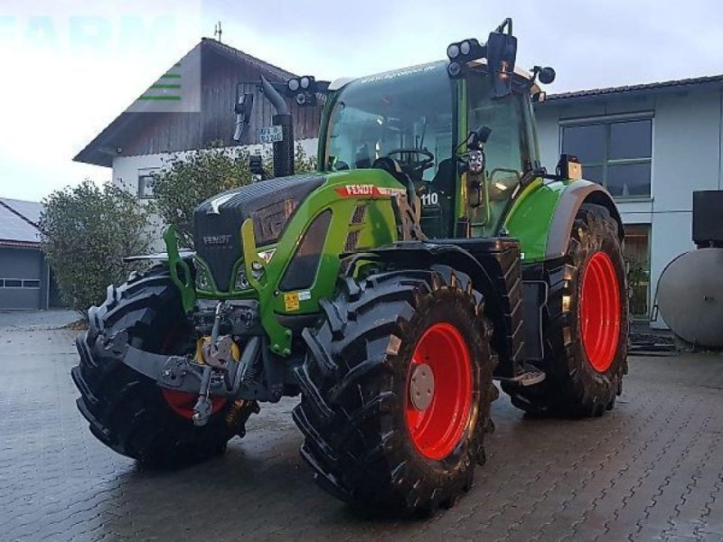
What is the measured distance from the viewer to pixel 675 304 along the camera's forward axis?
12016 mm

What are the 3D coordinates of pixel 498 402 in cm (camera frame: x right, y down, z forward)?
(123, 118, 704)

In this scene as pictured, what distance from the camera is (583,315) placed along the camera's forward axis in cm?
624

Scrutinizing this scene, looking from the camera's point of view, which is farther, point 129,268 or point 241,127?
point 129,268

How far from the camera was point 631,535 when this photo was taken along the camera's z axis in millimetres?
3684

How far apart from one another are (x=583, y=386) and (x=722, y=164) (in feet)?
32.8

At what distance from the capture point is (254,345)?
4078mm

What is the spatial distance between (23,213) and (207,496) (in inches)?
1168

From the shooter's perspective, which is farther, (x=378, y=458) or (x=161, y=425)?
(x=161, y=425)

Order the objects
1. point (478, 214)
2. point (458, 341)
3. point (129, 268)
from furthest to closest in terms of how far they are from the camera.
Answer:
1. point (129, 268)
2. point (478, 214)
3. point (458, 341)

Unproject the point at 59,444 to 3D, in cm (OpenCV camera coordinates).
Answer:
(-220, 127, 571)

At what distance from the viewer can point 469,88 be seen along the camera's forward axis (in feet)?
17.5

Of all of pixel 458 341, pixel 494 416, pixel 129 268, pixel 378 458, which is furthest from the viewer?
pixel 129 268

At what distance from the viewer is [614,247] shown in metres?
6.51

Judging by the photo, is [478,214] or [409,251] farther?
[478,214]

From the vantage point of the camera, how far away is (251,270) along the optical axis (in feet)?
13.6

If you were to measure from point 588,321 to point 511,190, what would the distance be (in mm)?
1374

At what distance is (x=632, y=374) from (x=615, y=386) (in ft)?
10.3

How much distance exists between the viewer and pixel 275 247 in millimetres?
4211

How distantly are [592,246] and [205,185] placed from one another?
11.0 meters

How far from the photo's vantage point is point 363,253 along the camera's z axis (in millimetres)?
4246

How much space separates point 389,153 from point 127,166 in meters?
19.4

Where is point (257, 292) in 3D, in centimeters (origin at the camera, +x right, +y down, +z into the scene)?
(-55, 11, 413)
